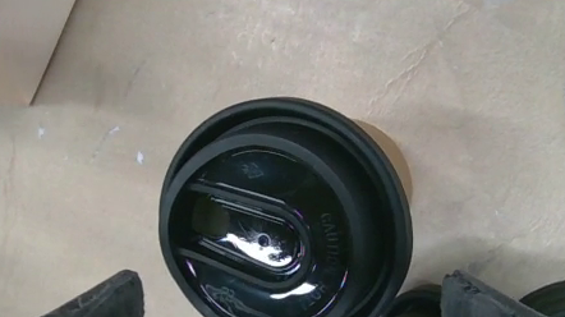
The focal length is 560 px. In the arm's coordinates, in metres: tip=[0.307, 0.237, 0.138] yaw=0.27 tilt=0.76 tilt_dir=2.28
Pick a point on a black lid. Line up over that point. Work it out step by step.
Black lid: at (285, 221)
Where the gripper would land: (322, 258)
Offset right in the image ≈ -0.013 m
Offset up in the image ≈ 0.011 m
Image right, in the arm's axes = (cos(yaw), sin(yaw)) = (cos(0.27), sin(0.27)) = (0.964, 0.267)
Image up, in the arm's axes = (-sin(yaw), cos(yaw)) = (-0.267, 0.964)
Move = offset right * image right + offset up * image up = -0.013 * (0.964, 0.267) + 0.011 * (-0.267, 0.964) = (-0.015, 0.007) m
Target = tip + move = (0.307, 0.237) + (-0.015, 0.007) = (0.292, 0.244) m
Length of the move = sqrt((-0.015)^2 + 0.007^2) = 0.017 m
Lined up before moving (within 0.02 m)? 0.017 < 0.02, so yes
